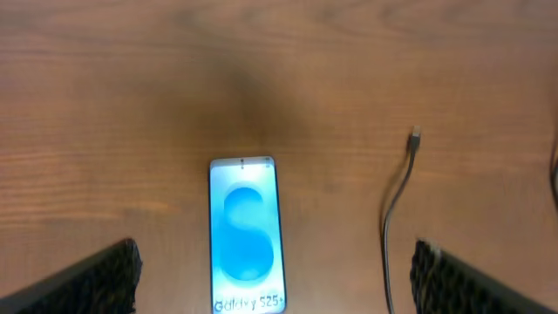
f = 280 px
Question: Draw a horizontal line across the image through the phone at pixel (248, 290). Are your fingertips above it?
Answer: yes

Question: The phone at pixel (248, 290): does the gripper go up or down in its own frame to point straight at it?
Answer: down

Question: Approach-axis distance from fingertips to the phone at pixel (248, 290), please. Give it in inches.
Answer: 4.9 in

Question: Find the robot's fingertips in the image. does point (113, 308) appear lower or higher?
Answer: lower

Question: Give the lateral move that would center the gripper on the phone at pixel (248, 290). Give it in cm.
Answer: left by 3.2 cm

